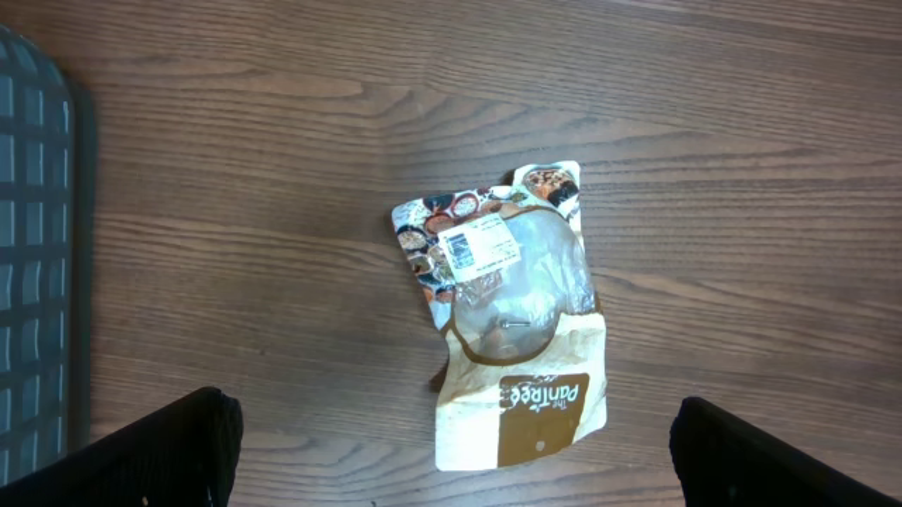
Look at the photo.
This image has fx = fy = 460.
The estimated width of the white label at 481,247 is 47 mm.
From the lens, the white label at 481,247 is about 317 mm away.
